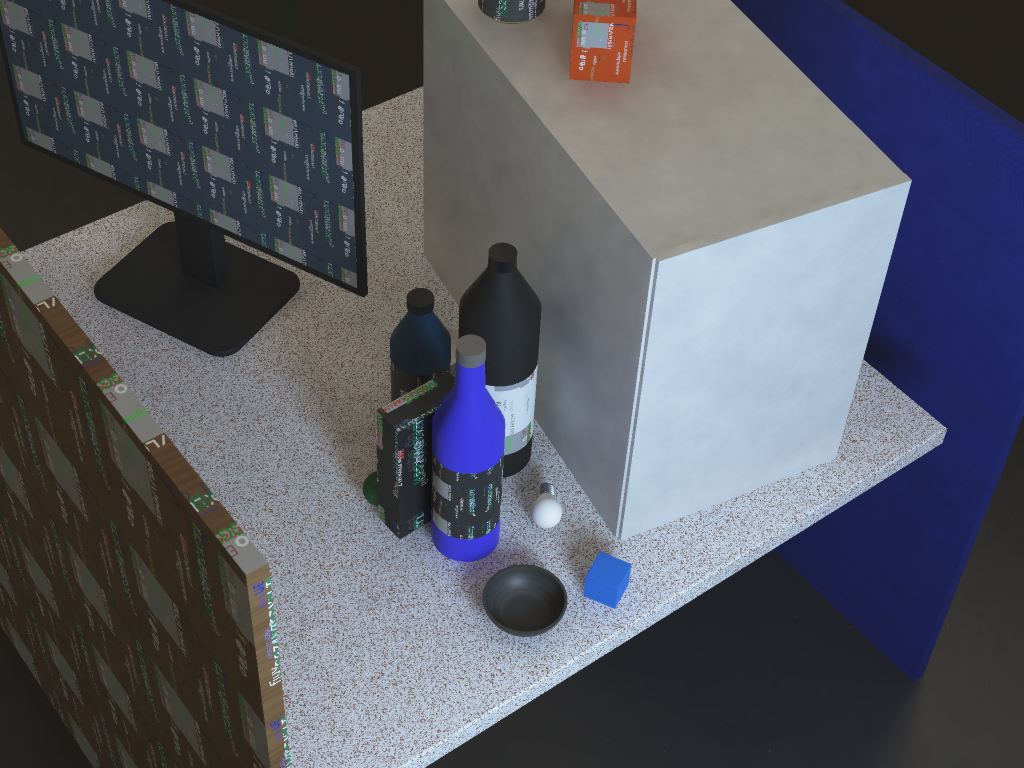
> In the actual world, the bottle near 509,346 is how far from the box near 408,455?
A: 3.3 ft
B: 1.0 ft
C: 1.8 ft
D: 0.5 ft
D: 0.5 ft
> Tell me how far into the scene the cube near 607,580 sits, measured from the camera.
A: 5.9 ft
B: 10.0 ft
A: 5.9 ft
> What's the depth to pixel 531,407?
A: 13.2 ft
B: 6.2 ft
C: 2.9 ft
B: 6.2 ft
